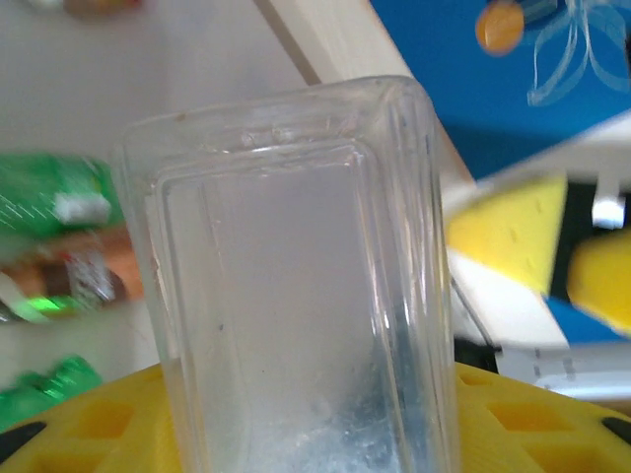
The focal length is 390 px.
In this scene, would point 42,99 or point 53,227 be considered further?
point 42,99

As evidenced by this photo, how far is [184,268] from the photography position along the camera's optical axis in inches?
2.76

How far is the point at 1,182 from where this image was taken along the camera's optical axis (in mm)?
237

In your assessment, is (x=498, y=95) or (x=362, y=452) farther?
(x=498, y=95)

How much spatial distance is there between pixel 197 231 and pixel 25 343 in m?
0.272

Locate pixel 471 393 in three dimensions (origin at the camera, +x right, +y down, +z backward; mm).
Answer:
(29, 30, -72)

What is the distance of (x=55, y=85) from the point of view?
34.1cm

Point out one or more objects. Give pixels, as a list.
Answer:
- clear bottle (296, 286)

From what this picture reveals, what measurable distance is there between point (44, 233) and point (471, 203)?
0.899 feet

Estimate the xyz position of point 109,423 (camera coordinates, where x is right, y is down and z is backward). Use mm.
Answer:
(-35, 32, -65)

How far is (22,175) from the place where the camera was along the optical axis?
0.246m

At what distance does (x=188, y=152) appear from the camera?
0.233 ft

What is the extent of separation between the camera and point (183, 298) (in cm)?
7.0

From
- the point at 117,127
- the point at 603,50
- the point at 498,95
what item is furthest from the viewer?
the point at 498,95

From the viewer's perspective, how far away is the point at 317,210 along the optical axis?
70 millimetres

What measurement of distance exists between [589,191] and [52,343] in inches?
13.46

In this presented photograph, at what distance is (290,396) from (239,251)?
0.027m

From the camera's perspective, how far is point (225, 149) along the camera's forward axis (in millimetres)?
71
